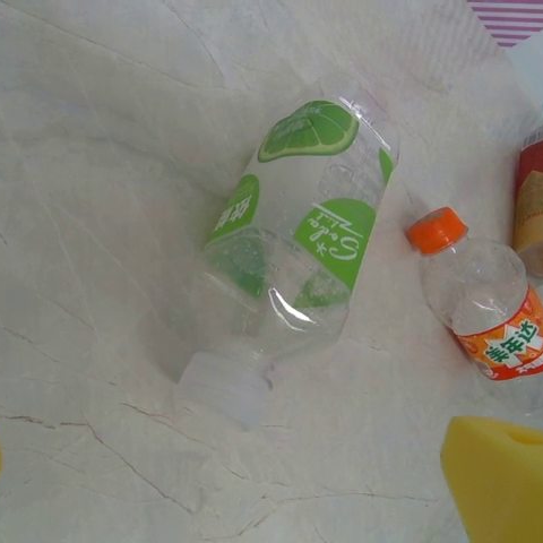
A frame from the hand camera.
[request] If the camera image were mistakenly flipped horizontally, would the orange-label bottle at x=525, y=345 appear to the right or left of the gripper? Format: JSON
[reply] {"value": "left"}
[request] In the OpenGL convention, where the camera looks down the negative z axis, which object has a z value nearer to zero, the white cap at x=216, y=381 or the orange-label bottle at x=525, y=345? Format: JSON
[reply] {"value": "the white cap"}
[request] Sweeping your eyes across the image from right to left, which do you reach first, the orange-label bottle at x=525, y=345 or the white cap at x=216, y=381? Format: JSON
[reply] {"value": "the orange-label bottle"}
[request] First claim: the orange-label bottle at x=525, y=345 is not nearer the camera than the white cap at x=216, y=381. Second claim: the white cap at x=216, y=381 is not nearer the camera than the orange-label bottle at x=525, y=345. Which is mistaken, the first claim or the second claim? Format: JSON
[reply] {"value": "the second claim"}
